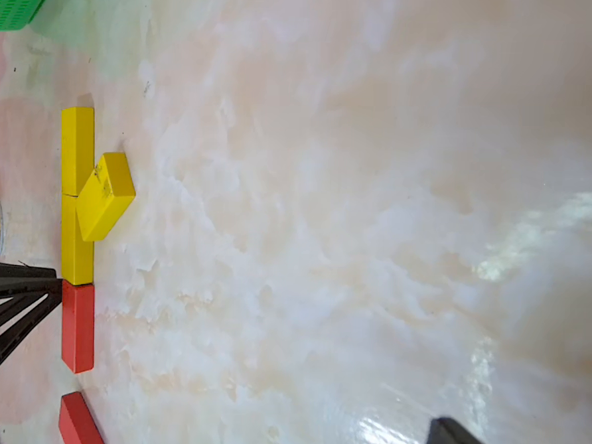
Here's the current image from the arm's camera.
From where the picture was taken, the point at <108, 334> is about 11.6in away.
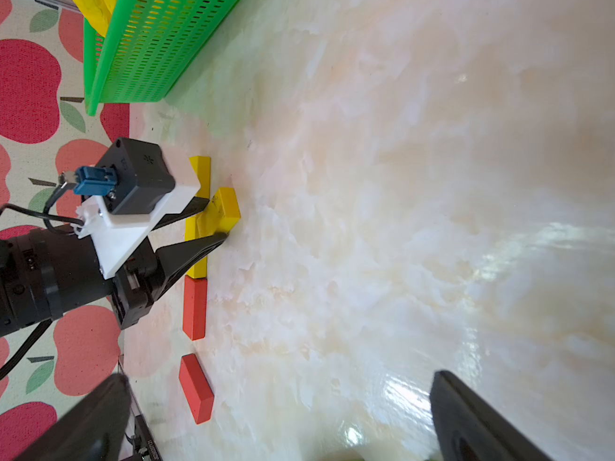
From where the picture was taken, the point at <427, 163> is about 5.9in away.
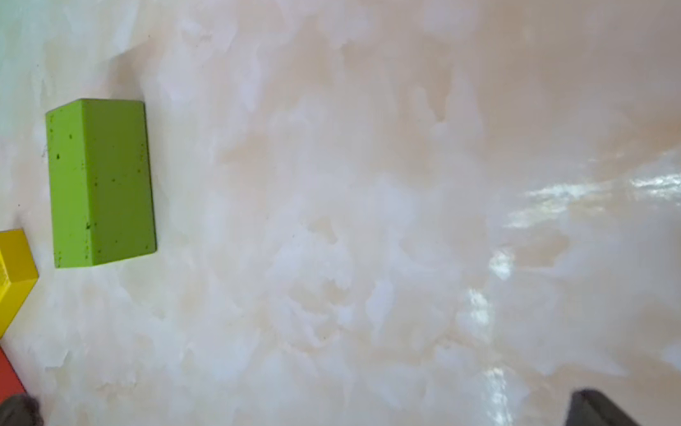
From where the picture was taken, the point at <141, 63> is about 9.1in away.
